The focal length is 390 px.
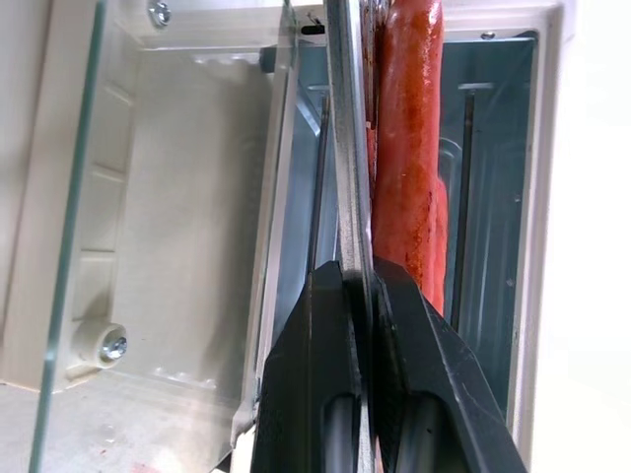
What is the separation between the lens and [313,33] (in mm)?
256

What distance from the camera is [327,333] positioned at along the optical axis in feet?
0.21

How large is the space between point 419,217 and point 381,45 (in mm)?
51

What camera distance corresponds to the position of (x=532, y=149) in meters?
0.20

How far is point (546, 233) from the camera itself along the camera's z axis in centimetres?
19.7

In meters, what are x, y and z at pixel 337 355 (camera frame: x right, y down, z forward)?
(0.004, 0.019, 0.061)

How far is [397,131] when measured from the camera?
0.326ft

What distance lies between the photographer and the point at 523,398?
0.661 ft

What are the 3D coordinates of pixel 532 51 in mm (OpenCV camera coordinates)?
(121, -101, 209)

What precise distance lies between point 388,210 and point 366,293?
2.9 centimetres

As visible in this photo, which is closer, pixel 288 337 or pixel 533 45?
pixel 288 337

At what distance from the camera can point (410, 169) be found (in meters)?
0.10

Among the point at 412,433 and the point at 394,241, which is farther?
the point at 394,241

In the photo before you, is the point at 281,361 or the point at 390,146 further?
the point at 390,146

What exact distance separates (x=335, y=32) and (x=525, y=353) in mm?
196

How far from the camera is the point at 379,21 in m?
0.11

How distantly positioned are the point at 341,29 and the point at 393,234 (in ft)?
0.15

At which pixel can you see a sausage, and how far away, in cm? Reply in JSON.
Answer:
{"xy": [404, 148], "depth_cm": 9.8}
